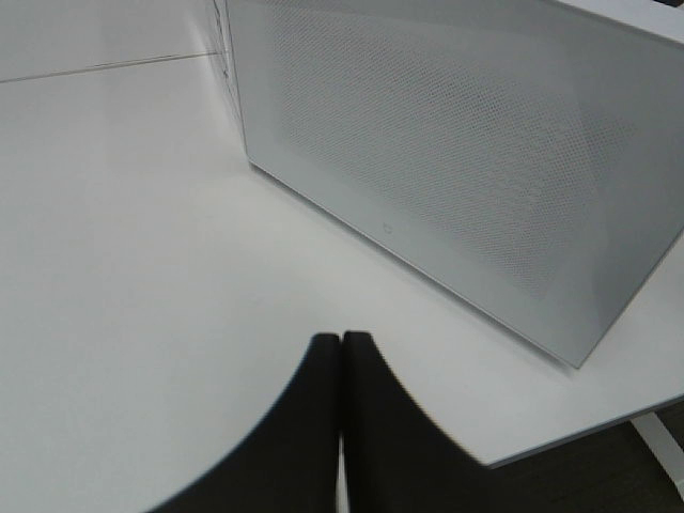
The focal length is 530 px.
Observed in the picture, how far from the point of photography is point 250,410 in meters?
0.366

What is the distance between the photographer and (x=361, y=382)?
0.306 feet

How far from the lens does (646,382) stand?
0.390 m

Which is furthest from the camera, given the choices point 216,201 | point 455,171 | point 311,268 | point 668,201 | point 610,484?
point 610,484

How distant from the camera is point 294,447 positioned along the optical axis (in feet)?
0.241

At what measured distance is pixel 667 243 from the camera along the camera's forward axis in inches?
10.74

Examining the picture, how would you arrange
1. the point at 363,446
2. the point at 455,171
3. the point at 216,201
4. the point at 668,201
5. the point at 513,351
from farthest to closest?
the point at 216,201, the point at 513,351, the point at 455,171, the point at 668,201, the point at 363,446

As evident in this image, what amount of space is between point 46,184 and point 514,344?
0.443m

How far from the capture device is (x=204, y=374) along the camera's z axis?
38.3cm

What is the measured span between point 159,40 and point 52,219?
1.027 feet

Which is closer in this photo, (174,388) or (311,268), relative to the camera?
(174,388)

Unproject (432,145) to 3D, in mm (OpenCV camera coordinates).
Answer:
(62, -58, 352)

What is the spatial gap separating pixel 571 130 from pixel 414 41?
106 mm

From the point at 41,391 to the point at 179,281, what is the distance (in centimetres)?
12.2

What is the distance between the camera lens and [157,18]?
2.354 ft

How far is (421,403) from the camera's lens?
373 mm

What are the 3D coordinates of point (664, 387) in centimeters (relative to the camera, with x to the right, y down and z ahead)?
(23.6, 11.2, 38.8)

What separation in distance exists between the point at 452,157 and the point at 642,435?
3.389 feet

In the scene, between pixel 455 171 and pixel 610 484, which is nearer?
pixel 455 171

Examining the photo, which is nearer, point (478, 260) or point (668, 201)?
point (668, 201)

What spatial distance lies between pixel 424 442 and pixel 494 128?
0.266 m

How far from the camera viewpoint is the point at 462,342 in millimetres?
406

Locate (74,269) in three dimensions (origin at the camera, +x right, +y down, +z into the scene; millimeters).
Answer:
(-220, 30, 440)
